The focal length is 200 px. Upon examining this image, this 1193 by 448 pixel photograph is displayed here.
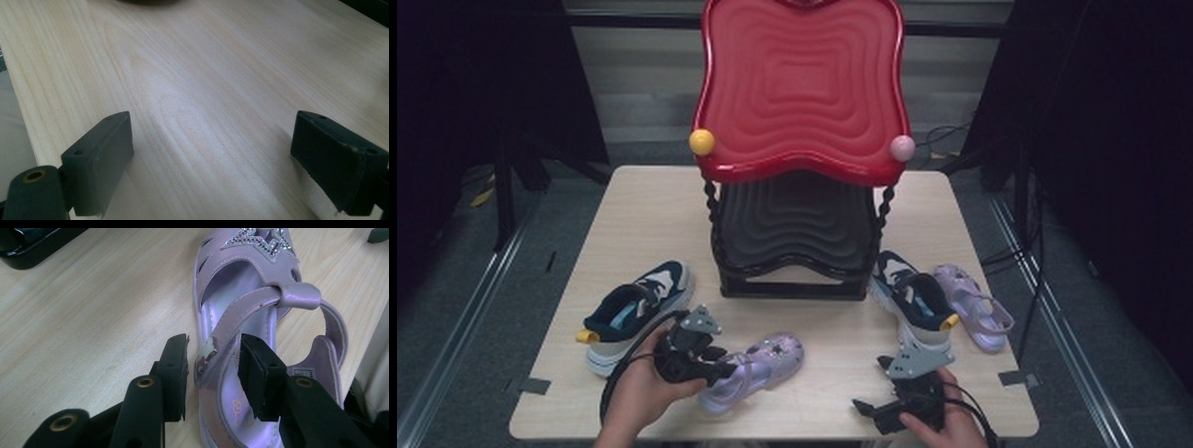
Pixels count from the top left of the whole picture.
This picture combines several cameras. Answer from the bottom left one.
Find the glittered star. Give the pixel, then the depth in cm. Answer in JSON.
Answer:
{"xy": [259, 239], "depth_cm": 10.5}

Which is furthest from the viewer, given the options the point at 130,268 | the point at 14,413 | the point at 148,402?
the point at 130,268

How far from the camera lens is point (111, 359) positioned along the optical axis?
132mm

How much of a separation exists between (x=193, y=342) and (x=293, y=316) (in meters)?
0.08

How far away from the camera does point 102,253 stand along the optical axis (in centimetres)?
15.4

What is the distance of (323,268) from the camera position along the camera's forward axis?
0.18 m

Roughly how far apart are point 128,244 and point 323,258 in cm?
17.6

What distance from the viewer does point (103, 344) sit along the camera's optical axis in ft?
0.44

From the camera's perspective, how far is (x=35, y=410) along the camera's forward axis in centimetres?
11.7

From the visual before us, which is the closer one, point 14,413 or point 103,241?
point 14,413

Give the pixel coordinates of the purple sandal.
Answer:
[257,311]

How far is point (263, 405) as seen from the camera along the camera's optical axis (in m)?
0.07

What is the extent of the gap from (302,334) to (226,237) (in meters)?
0.10

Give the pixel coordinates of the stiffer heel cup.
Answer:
(328,359)

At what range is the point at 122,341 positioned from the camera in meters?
0.14

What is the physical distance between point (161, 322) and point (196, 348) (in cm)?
3.2

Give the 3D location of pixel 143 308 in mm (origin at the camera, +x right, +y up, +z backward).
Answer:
(-37, 22, -145)

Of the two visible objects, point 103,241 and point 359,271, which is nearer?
point 103,241

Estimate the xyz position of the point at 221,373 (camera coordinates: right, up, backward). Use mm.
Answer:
(12, -15, -84)

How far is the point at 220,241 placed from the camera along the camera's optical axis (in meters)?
0.11
